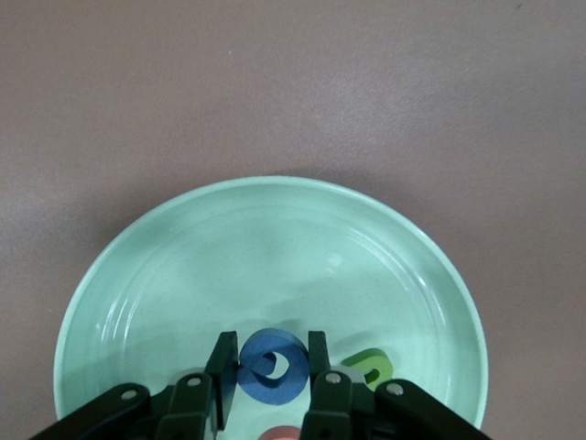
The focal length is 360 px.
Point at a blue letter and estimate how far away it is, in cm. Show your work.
Pixel: (273, 368)
Edge pixels: (261, 402), (286, 332)
Size in pixels = sqrt((286 - 261)^2 + (402 - 332)^2) = 74 px
True size ≈ 3.2 cm
Depth = focal length * true size / size in pixels = 360 * 3.2 / 74 = 15.6 cm
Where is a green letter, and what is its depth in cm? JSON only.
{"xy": [370, 368], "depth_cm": 17.8}
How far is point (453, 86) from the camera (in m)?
0.167
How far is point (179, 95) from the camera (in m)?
0.165
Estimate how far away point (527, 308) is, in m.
0.184
